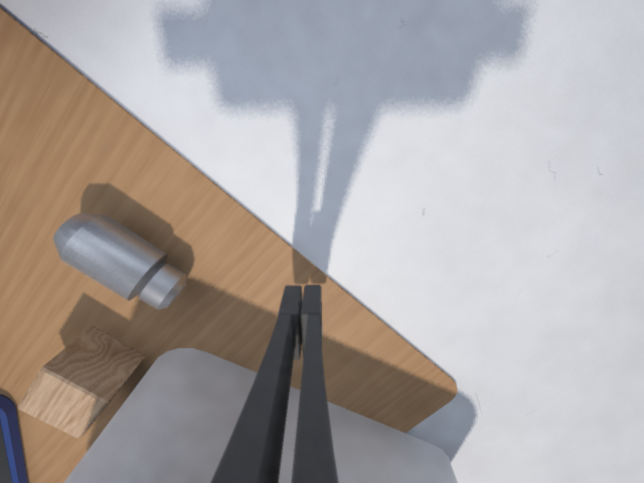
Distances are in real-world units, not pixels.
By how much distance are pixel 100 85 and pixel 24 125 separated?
0.119ft

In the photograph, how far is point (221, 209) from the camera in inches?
5.13

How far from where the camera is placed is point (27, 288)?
0.146 m

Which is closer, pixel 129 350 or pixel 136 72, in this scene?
pixel 136 72

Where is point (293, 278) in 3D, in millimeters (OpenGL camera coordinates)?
(-14, -17, -141)

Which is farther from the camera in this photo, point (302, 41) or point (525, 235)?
point (525, 235)

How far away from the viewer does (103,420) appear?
17.5cm

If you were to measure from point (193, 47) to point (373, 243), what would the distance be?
0.105 meters

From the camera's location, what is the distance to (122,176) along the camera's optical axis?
0.126m

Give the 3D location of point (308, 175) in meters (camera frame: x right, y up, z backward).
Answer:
(-0.006, 0.028, -0.126)

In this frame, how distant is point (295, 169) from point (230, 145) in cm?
2.8

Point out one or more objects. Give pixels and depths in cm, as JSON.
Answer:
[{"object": "block", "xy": [81, 381], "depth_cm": 13.0}, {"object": "plug", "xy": [119, 260], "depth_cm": 11.6}]

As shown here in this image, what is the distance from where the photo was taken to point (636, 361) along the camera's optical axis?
0.513ft

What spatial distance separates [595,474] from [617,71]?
0.229 meters

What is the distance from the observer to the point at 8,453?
6.89 inches

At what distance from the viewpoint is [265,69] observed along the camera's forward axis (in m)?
0.113

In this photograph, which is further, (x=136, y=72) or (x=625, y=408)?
(x=625, y=408)

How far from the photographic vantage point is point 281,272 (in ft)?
0.460
